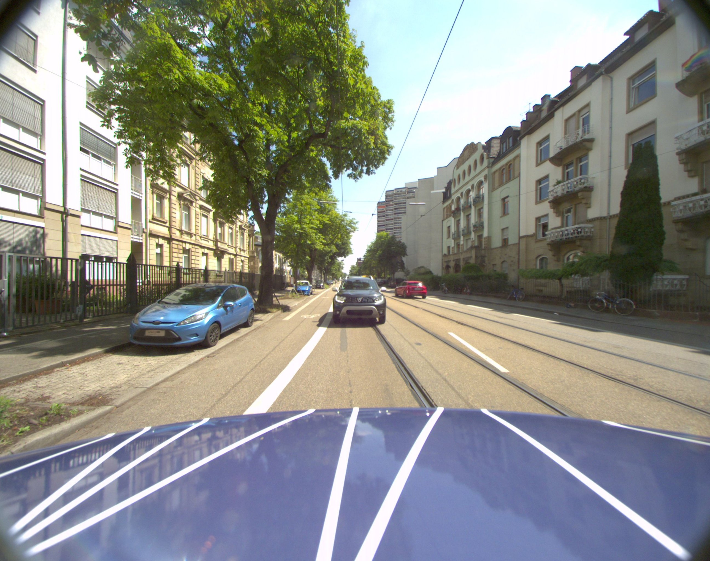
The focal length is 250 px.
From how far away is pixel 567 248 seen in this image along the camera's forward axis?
19.7 meters

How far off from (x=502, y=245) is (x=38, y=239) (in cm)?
3559

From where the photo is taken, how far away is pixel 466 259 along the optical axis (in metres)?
32.3

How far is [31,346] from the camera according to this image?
5660mm

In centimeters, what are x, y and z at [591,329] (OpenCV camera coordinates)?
(820, 162, 870)

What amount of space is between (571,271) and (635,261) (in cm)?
321

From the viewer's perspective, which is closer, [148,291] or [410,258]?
[148,291]

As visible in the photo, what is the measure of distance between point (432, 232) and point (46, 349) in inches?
2072

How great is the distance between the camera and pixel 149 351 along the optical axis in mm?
5120

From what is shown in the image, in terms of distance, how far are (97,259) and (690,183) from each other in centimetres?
3314

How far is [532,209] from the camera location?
937 inches

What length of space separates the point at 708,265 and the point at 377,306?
17.2 metres

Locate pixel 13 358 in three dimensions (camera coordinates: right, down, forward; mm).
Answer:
(-6647, 1458, 4832)

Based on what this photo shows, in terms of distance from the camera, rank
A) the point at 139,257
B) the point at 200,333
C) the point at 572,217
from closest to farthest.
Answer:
1. the point at 200,333
2. the point at 139,257
3. the point at 572,217

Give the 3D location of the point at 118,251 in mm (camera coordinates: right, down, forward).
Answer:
(-14756, -1965, 15441)

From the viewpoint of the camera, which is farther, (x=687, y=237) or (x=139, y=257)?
(x=139, y=257)

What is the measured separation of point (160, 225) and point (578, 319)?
26.6 metres

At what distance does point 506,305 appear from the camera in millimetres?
15678

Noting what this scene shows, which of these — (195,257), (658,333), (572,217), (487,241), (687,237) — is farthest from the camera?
(487,241)

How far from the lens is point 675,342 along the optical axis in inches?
275

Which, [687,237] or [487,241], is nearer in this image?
[687,237]

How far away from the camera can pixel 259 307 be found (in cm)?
1221

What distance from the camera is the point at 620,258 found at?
441 inches
